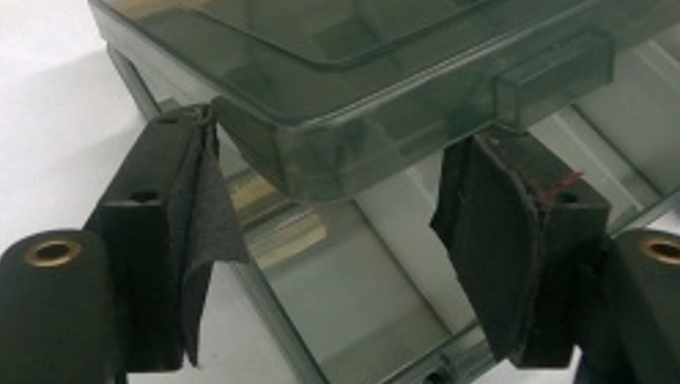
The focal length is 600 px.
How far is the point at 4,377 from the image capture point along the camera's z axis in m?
0.056

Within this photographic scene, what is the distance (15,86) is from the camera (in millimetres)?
210

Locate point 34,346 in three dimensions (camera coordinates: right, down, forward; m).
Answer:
(-0.032, 0.016, 0.060)

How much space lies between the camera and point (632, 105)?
210mm

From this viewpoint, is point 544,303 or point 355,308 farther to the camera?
point 355,308

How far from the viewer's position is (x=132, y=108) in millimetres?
211

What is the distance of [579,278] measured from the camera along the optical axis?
86mm

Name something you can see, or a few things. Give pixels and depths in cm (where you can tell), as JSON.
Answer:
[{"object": "tray", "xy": [363, 300], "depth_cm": 18.6}, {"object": "lid", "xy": [429, 12]}]

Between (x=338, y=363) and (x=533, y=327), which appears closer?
(x=533, y=327)

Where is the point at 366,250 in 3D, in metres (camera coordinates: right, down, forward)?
(0.008, 0.019, 0.194)

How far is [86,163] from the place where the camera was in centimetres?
19.8

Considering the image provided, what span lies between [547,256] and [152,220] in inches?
2.16

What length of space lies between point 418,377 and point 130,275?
0.079 meters

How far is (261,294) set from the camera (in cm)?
14.7

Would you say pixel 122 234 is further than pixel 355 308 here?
No

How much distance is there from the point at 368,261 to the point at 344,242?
10 mm

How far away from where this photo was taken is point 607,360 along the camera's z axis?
79 millimetres

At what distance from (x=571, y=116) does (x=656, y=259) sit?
0.164 metres
